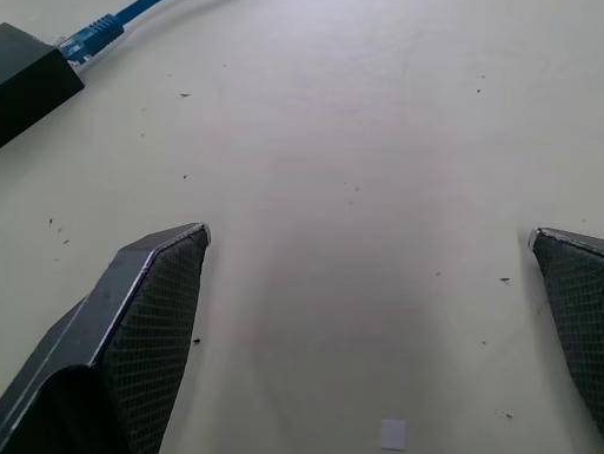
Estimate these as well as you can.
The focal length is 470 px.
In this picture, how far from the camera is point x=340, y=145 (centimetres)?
13.2 centimetres
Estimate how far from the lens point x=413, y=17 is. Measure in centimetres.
16.1 centimetres
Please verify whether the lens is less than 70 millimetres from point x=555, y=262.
no
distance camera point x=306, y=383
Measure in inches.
3.8 inches
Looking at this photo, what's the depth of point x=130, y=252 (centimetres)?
7.8 centimetres
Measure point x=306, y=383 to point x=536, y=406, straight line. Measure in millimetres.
44 millimetres
